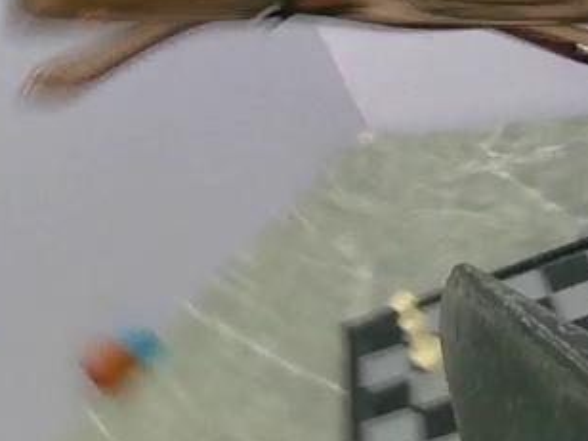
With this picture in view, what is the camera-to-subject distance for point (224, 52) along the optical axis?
3.002 feet

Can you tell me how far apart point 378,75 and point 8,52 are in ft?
1.54

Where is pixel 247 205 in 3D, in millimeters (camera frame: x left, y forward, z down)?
(55, 944, -18)

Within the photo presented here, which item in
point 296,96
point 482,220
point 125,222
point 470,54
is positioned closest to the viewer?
point 482,220

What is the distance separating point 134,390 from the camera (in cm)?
75.9

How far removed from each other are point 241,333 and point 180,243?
156 mm

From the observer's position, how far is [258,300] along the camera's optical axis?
810 mm

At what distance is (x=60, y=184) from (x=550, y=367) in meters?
0.73

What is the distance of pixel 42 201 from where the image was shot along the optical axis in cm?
77.0

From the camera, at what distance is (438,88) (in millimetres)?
984

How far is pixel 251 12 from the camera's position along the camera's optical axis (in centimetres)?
18.9

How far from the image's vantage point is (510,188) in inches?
31.19

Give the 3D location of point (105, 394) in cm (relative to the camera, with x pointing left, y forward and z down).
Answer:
(17.9, 77.6, 16.3)

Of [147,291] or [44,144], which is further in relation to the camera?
[147,291]

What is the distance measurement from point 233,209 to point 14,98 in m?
0.29

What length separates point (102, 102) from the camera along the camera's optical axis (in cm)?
80.9

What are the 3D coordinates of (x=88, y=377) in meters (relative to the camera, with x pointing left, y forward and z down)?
(0.203, 0.807, 0.153)

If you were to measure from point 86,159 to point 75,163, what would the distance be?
1.3cm

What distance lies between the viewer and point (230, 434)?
64.8cm

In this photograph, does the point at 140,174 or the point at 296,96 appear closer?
the point at 140,174

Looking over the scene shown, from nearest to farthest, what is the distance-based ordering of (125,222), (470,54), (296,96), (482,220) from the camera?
(482,220) → (125,222) → (470,54) → (296,96)

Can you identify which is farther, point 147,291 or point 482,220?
point 147,291

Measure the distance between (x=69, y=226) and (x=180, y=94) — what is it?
7.51 inches
